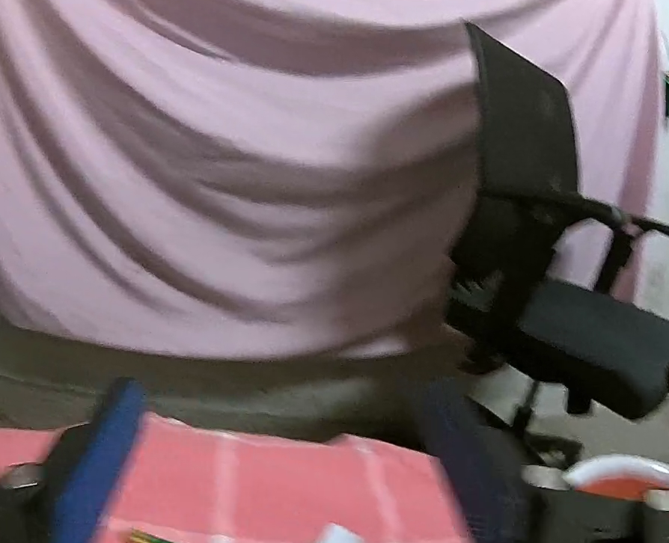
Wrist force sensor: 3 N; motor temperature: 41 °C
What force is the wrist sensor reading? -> The wrist force sensor reads 3 N.
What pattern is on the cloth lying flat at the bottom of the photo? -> Checked
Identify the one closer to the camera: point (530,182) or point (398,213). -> Point (530,182), by the look of it.
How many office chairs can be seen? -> One chair
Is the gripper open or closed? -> Open
